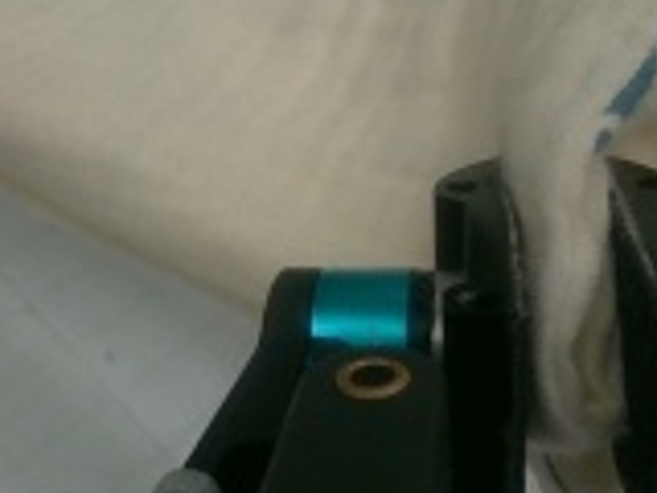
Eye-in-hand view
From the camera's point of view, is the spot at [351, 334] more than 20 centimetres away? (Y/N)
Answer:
N.
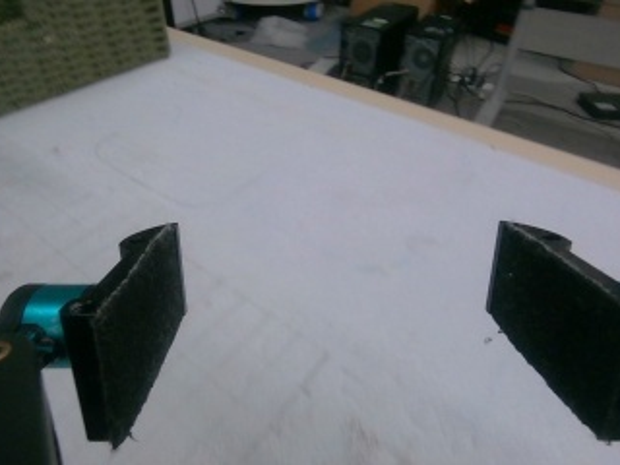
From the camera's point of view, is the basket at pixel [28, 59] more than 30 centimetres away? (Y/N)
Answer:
Y.
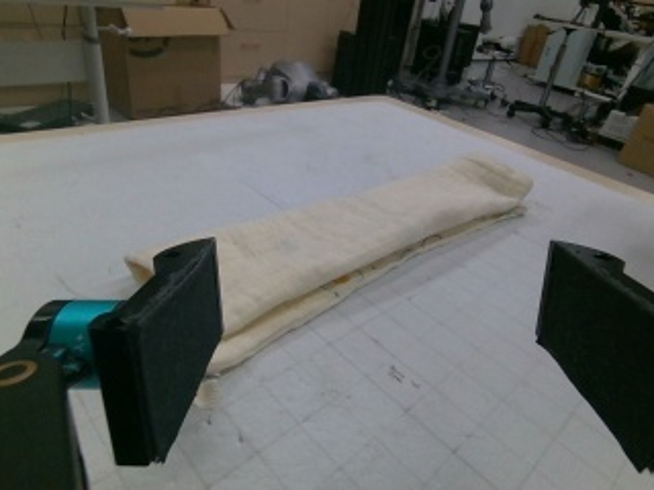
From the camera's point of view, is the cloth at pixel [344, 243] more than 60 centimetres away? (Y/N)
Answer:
N.
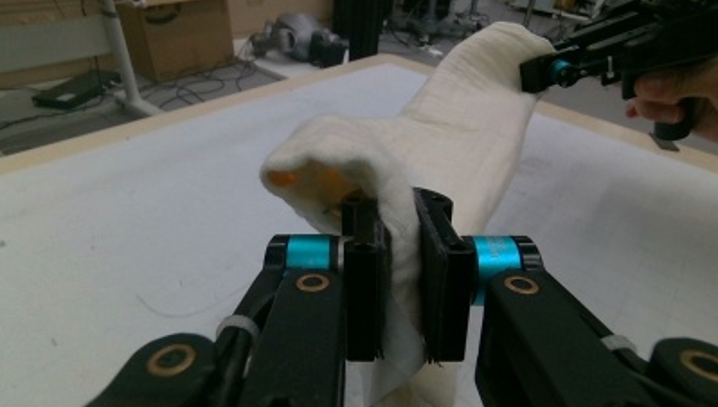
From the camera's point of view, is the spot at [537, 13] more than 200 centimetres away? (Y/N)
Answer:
Y.
